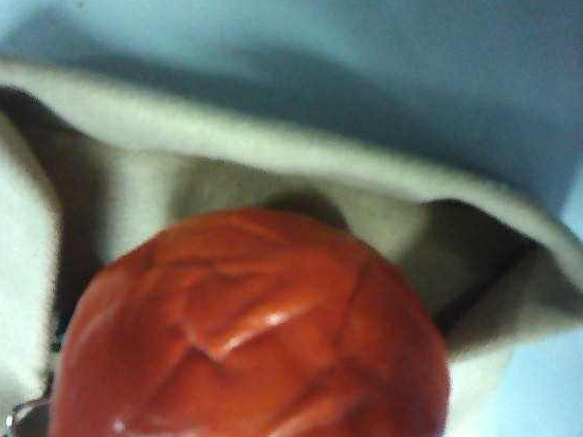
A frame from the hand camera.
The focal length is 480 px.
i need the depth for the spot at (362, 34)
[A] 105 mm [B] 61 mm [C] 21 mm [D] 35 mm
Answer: A
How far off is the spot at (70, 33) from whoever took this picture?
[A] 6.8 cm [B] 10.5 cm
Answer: B
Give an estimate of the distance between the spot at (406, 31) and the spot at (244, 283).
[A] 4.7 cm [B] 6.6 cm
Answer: B
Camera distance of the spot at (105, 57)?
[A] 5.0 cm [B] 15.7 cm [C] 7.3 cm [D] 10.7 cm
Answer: D
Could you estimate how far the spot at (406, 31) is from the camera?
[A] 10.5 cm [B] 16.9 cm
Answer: A
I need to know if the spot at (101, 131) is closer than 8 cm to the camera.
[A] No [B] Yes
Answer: A
